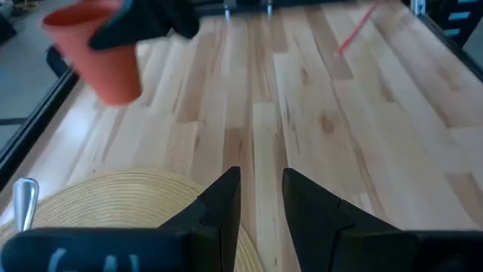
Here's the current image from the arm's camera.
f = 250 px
end effector lateral offset to the cup @ (110,74) - 16.0 cm left
Image up/down needed from the tool axis for the cup @ (110,74) - up
forward reach from fingertips to the cup @ (110,74) - 18.4 cm
